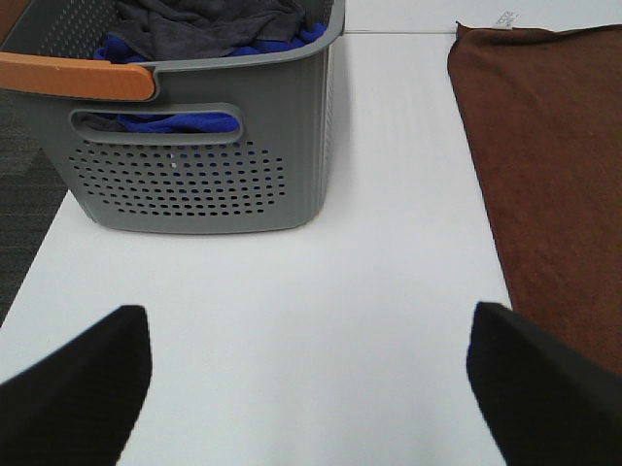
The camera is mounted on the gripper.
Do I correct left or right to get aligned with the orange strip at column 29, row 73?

Left.

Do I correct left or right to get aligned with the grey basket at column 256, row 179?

Left.

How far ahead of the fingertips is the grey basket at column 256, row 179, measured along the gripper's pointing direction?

About 27.1 centimeters.

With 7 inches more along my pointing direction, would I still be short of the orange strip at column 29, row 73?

Yes.

